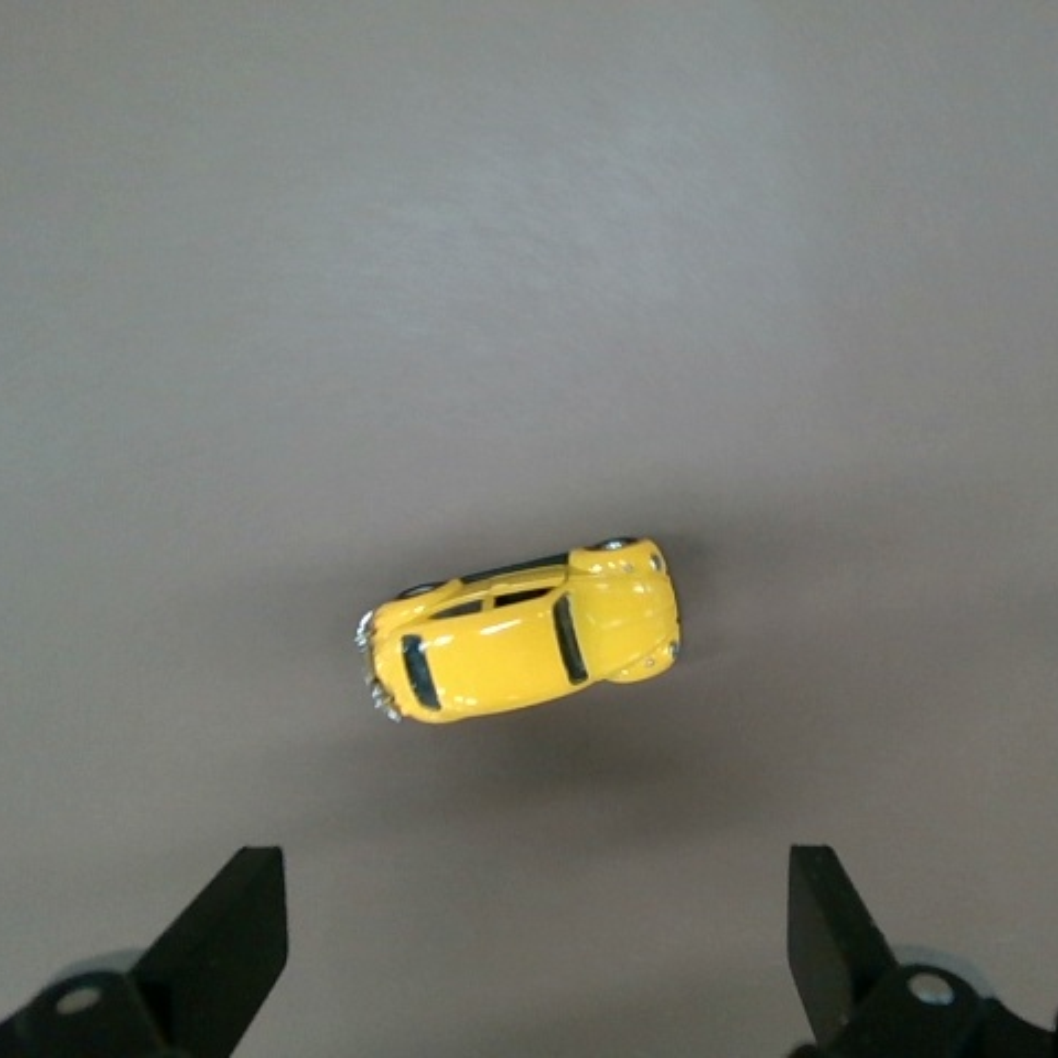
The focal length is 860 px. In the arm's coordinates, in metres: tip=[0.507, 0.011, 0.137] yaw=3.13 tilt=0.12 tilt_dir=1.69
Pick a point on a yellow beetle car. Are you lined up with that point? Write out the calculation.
Yellow beetle car: at (525, 640)
Where the gripper would land: (555, 658)
Error right in the picture ≈ -0.009 m
Error up in the picture ≈ 0.007 m
Picture right, in the arm's axes = (cos(yaw), sin(yaw)) = (cos(3.13), sin(3.13)) = (-1.000, 0.012)
Picture up, in the arm's axes = (-sin(yaw), cos(yaw)) = (-0.012, -1.000)
Move = error right × picture right + error up × picture up = -0.009 × (-1.000, 0.012) + 0.007 × (-0.012, -1.000) = (0.009, -0.007) m
Goal = tip + move = (0.507, 0.011) + (0.009, -0.007) = (0.516, 0.004) m
Distance to move = √(0.009² + (-0.007)²) = 0.011 m
Lined up (within 0.02 m)? 0.011 < 0.02, so yes
